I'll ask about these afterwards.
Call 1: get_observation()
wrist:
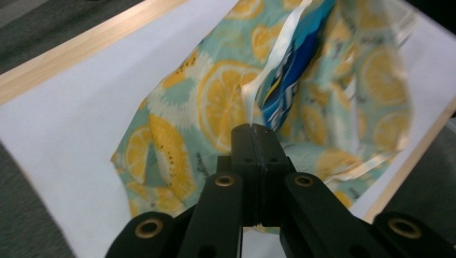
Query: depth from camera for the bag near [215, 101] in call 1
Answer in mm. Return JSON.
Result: {"value_mm": 143}
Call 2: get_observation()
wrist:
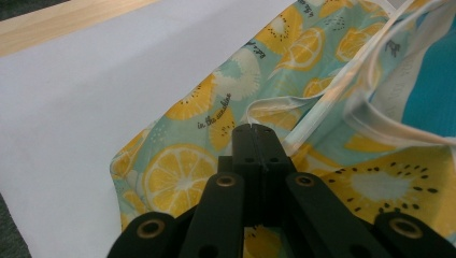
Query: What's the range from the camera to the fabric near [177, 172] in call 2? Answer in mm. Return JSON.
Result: {"value_mm": 162}
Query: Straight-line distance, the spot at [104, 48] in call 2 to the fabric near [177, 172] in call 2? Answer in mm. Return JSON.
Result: {"value_mm": 256}
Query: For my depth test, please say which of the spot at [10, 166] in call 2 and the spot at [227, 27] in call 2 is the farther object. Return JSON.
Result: {"value": "spot at [227, 27] in call 2"}
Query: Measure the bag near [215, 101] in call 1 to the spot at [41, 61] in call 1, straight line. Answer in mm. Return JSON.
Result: {"value_mm": 432}
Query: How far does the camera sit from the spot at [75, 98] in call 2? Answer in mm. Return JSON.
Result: {"value_mm": 295}
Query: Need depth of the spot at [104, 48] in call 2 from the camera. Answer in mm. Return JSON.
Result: {"value_mm": 324}
